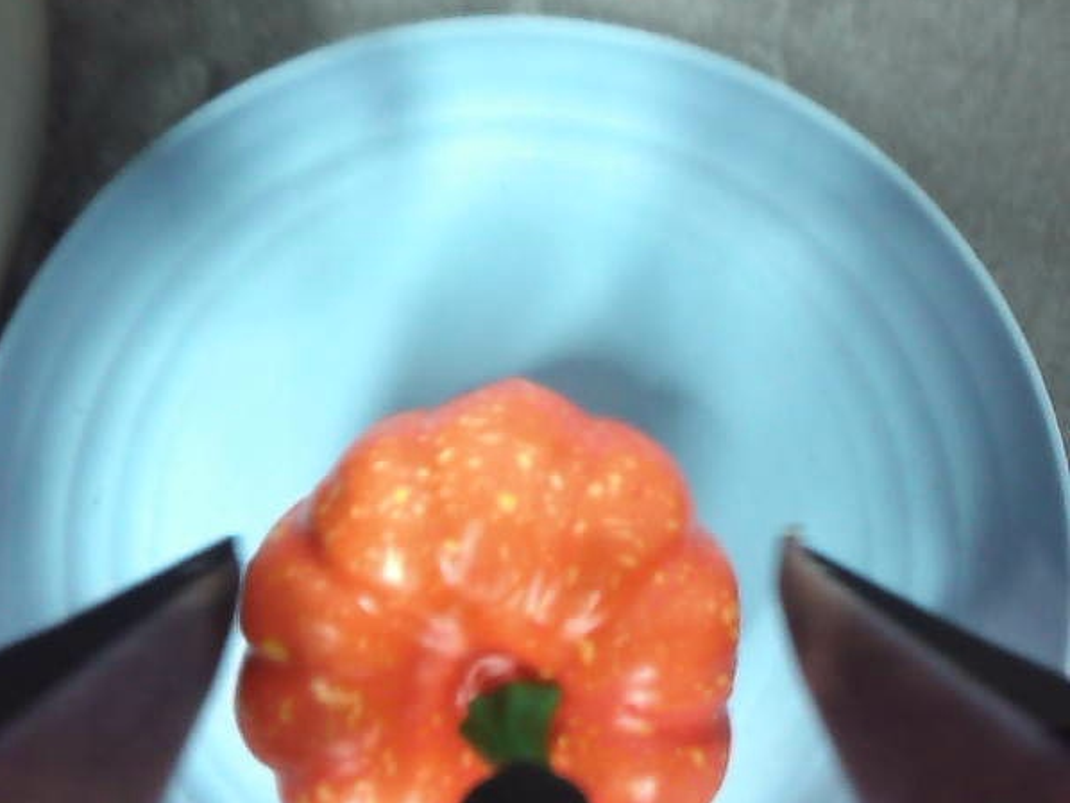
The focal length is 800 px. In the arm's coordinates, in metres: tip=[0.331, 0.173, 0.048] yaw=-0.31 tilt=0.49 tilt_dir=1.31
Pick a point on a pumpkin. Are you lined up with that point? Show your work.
Pumpkin: pixel (498, 619)
Going straight down, the gripper lands at: (511, 557)
Error right in the image ≈ -0.002 m
Error up in the image ≈ -0.007 m
Image right, in the arm's axes = (cos(yaw), sin(yaw)) = (cos(-0.31), sin(-0.31)) = (0.952, -0.305)
Image up, in the arm's axes = (-sin(yaw), cos(yaw)) = (0.305, 0.952)
Move = error right * image right + error up * image up = -0.002 * (0.952, -0.305) + (-0.007) * (0.305, 0.952) = (-0.004, -0.006) m
New position = tip + move = (0.331, 0.173) + (-0.004, -0.006) = (0.327, 0.167) m
Distance to move = sqrt((-0.004)^2 + (-0.006)^2) = 0.007 m
Lined up (within 0.02 m)? 0.007 < 0.02, so yes
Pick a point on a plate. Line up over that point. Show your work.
Plate: pixel (498, 208)
Going straight down, the gripper lands at: (511, 557)
Error right in the image ≈ -0.005 m
Error up in the image ≈ 0.071 m
Image right, in the arm's axes = (cos(yaw), sin(yaw)) = (cos(-0.31), sin(-0.31)) = (0.952, -0.305)
Image up, in the arm's axes = (-sin(yaw), cos(yaw)) = (0.305, 0.952)
Move = error right * image right + error up * image up = -0.005 * (0.952, -0.305) + 0.071 * (0.305, 0.952) = (0.017, 0.069) m
New position = tip + move = (0.331, 0.173) + (0.017, 0.069) = (0.348, 0.242) m
Distance to move = sqrt(0.017^2 + 0.069^2) = 0.071 m
Already lined up (within 0.02 m)? 0.071 >= 0.02, so no
